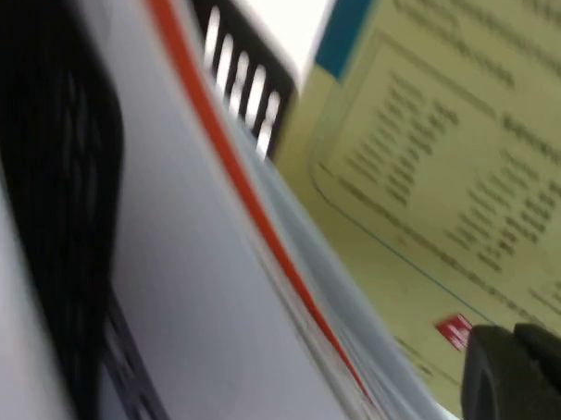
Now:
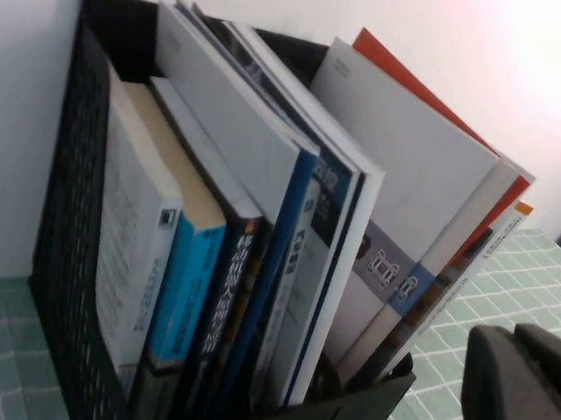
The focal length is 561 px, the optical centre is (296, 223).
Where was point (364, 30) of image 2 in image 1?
out of view
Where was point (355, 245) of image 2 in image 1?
out of view
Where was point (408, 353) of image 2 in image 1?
out of view
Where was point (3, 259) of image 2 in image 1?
out of view
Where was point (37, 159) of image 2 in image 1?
out of view
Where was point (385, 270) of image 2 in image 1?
out of view
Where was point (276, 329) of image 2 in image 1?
out of view
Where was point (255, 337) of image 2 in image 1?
out of view
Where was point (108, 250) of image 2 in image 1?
out of view
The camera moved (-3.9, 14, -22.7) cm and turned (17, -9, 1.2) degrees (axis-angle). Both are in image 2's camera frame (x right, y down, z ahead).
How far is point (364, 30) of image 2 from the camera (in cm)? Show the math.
Match in image 1: out of view, so can't triangulate
Depth ≈ 50.2 cm
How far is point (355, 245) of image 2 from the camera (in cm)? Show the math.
Match in image 1: out of view, so can't triangulate
Depth ≈ 31.6 cm
